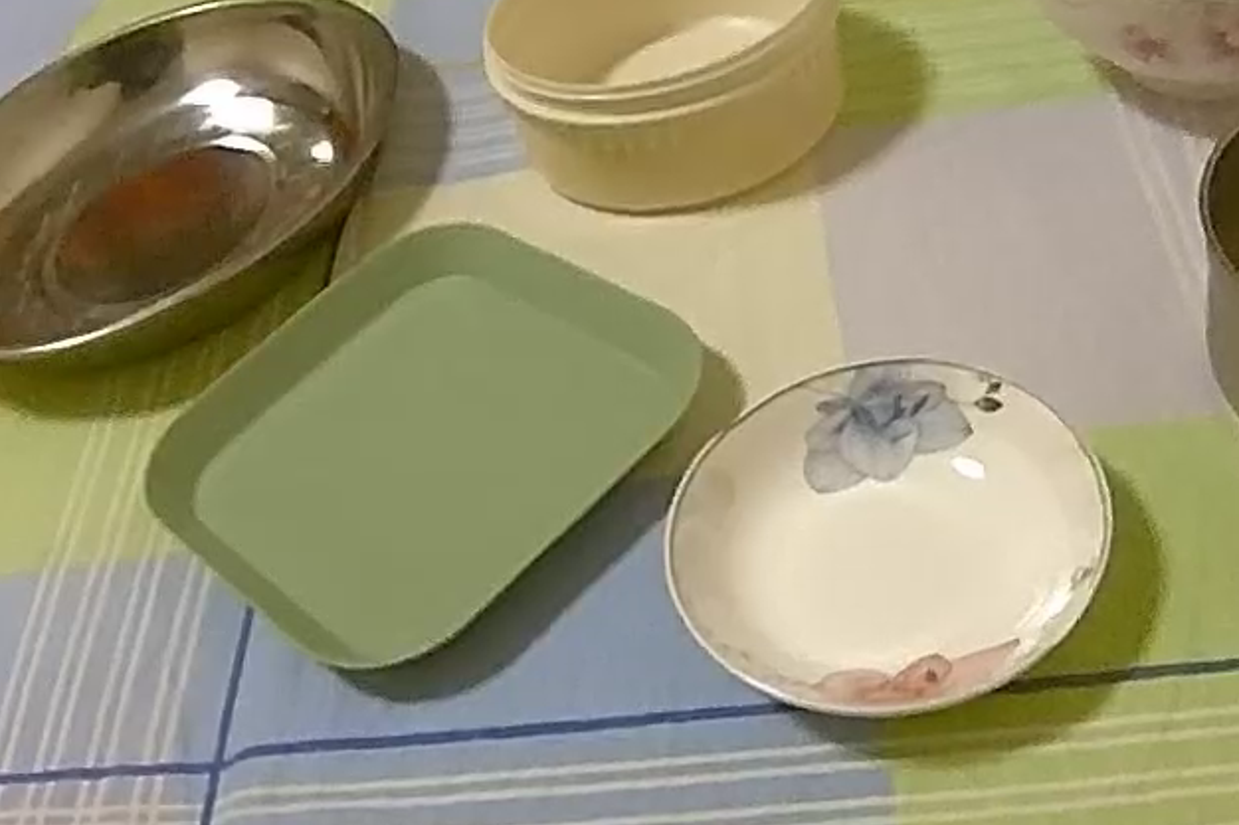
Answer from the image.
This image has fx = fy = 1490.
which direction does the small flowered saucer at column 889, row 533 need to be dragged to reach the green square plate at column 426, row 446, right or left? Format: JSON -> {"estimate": "left"}
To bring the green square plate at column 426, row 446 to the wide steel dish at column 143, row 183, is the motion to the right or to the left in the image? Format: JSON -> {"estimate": "left"}
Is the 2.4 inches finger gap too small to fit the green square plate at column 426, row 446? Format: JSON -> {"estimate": true}
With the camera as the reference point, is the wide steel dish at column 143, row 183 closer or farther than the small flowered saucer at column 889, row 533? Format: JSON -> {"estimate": "farther"}
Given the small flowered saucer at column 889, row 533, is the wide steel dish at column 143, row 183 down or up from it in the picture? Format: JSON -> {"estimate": "up"}
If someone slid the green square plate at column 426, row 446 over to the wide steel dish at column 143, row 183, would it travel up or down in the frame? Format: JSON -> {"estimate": "up"}
